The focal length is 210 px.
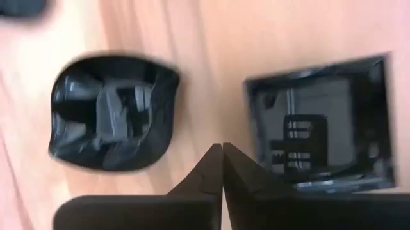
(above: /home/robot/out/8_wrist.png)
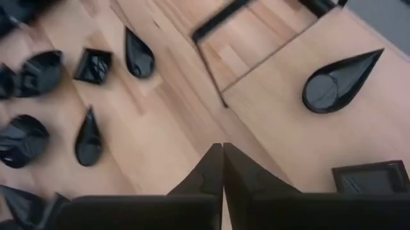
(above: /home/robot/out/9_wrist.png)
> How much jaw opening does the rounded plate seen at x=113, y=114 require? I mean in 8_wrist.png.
To grasp the rounded plate seen at x=113, y=114, the gripper must open about 8.4 cm.
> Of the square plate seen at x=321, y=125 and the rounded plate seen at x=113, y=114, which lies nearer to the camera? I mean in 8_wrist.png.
Depth-wise, of the square plate seen at x=321, y=125 and the rounded plate seen at x=113, y=114, the nearer is the square plate.
